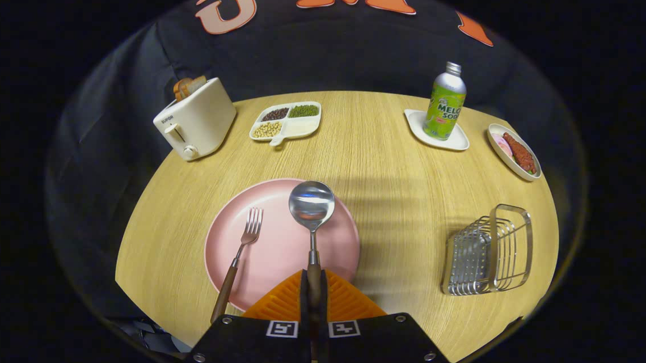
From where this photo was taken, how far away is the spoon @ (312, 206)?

About 164 millimeters.

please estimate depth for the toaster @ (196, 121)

About 310 millimeters.

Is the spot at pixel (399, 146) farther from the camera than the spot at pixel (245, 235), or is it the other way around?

The spot at pixel (399, 146).

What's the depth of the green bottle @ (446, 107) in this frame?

About 256 millimeters.

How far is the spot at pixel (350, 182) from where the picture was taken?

About 292 millimeters.

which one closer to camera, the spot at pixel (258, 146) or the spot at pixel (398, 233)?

The spot at pixel (398, 233).

